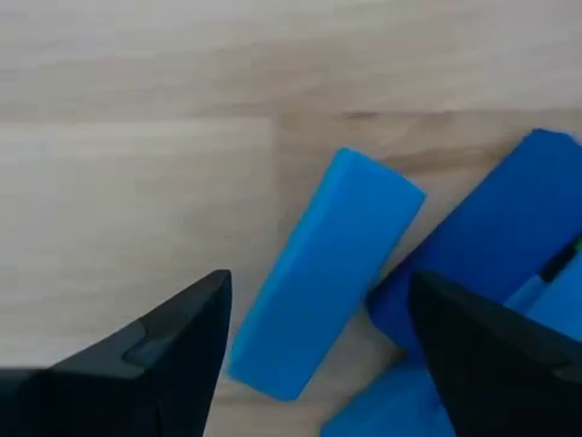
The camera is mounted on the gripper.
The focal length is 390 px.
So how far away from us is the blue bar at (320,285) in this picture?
I'd estimate 4.2 inches.
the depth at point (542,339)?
2.6 inches, roughly.
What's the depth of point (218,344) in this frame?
Estimated at 3.4 inches.
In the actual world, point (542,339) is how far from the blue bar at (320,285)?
Best guess: 2.1 inches.
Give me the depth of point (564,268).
Approximately 4.0 inches.
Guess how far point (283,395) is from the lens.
4.5 inches or so.
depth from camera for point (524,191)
The depth is 4.0 inches.
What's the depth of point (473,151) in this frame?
Depth: 4.4 inches.
